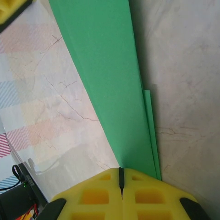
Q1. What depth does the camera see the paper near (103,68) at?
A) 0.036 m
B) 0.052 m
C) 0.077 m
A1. C) 0.077 m

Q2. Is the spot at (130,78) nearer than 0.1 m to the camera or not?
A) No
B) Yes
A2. B) Yes

